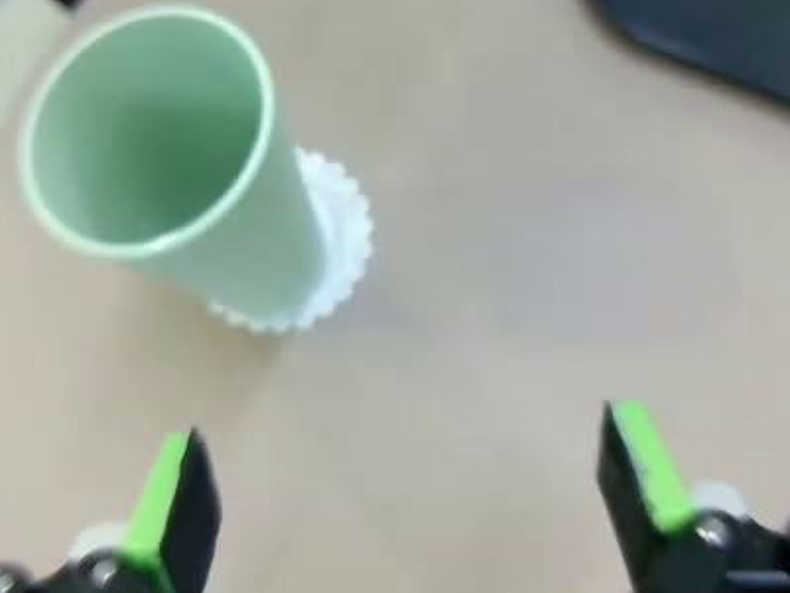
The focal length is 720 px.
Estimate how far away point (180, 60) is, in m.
0.254
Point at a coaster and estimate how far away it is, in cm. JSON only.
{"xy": [345, 219], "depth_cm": 37.0}
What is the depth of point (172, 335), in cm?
36.2
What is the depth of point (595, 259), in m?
0.347
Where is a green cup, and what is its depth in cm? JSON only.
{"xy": [156, 154], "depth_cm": 29.5}
